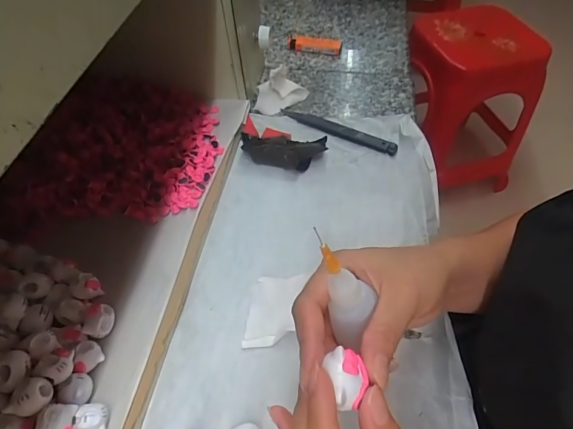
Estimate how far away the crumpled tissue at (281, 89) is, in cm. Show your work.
Endpoints: (259, 112), (293, 81)
Physical size ≈ 5.6 cm
Size in pixels = √((293 − 259)² + (112 − 81)²) = 46 px
Focal length ≈ 380 px
Distance from the camera = focal length × physical size ÷ size in pixels = 380 × 5.6 ÷ 46 = 46.3 cm
